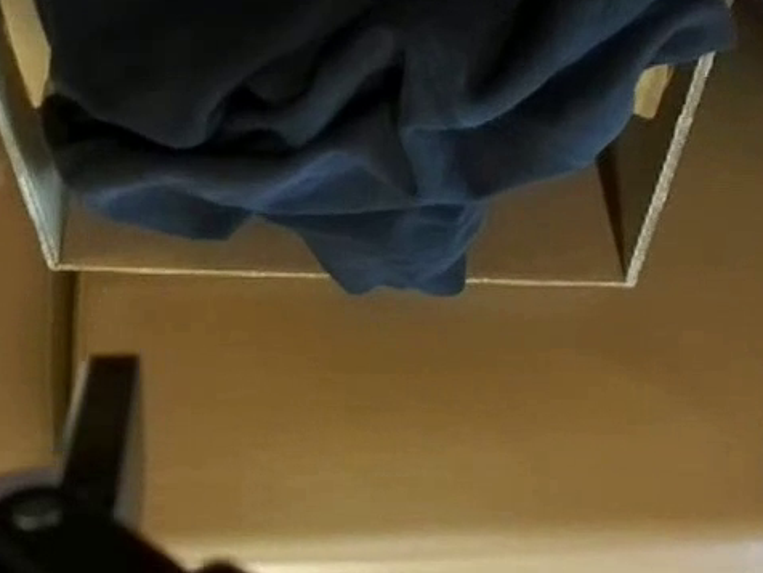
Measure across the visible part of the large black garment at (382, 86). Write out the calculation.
Real size ≈ 31.2 cm
Edges: (50, 86), (633, 86)
Size in the image = 633 − 50 = 583 px
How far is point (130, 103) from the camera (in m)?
0.63
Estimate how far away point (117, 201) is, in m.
0.71
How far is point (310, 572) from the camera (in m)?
0.76
